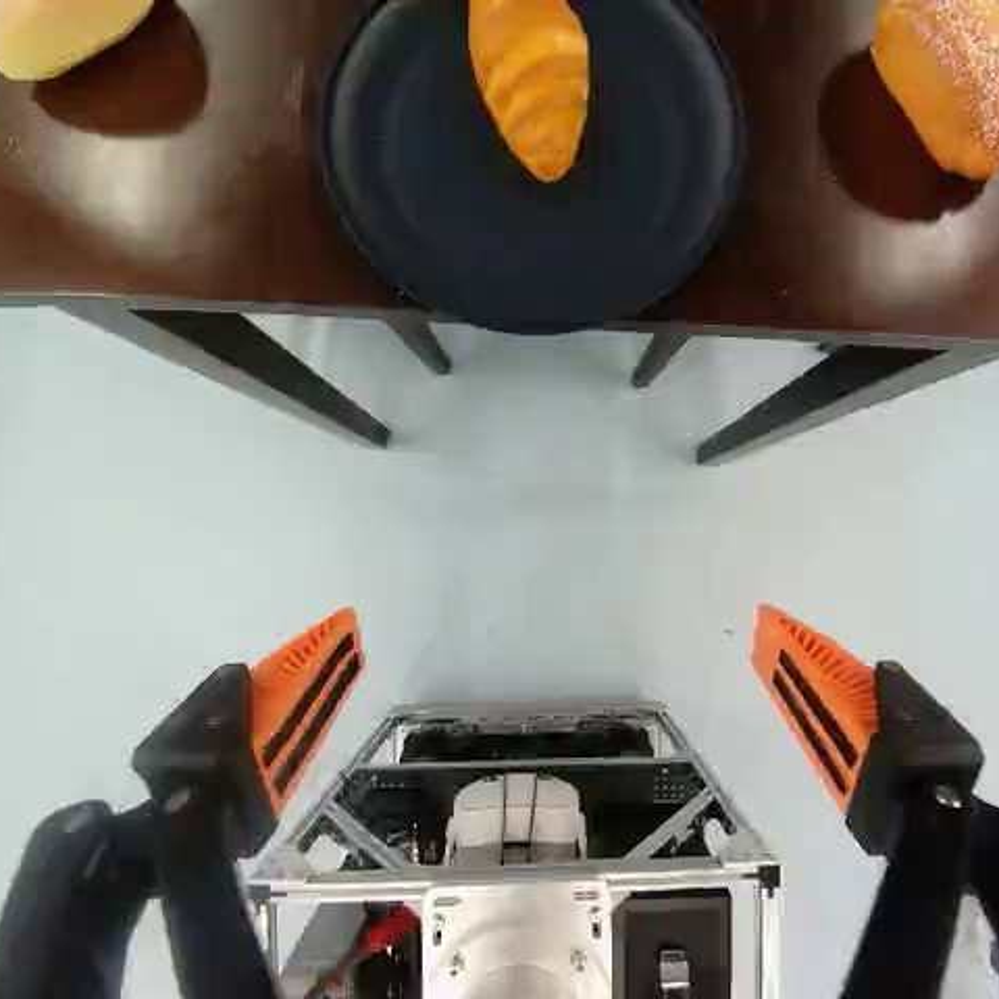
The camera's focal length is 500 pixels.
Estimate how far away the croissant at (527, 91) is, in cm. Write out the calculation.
Actual span ~ 6.2 cm
Endpoints: (479, 91), (587, 91)
Span in the image = 587 - 479 = 108 px
Depth = focal length * actual span / span in the image = 500 * 6.2 / 108 = 28.7 cm
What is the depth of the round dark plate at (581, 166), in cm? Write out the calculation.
Actual span ~ 24.6 cm
Endpoints: (329, 166), (733, 166)
Span in the image = 733 - 329 = 404 px
Depth = focal length * actual span / span in the image = 500 * 24.6 / 404 = 30.4 cm
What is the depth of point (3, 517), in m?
0.99
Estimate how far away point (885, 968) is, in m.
0.08
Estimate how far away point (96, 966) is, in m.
0.09
